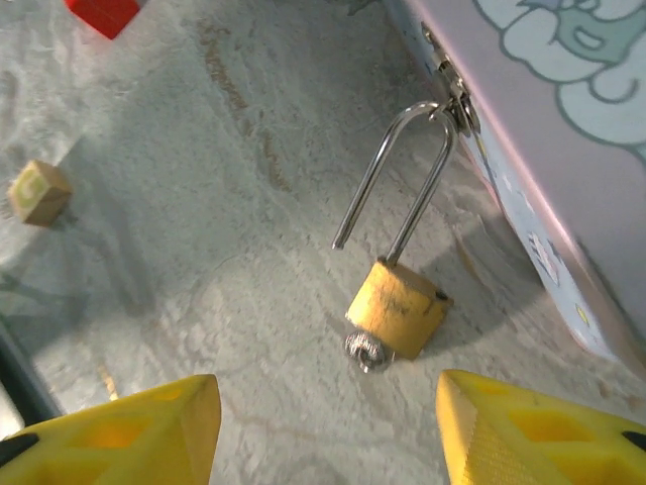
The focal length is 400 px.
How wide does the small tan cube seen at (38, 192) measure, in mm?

36 millimetres

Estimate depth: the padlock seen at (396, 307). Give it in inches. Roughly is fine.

5 inches

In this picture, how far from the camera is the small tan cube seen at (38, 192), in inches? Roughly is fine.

9 inches

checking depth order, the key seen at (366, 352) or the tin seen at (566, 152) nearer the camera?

the tin

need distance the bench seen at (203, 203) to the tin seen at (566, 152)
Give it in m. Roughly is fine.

0.17 metres

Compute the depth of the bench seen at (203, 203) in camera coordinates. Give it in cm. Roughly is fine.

20 centimetres

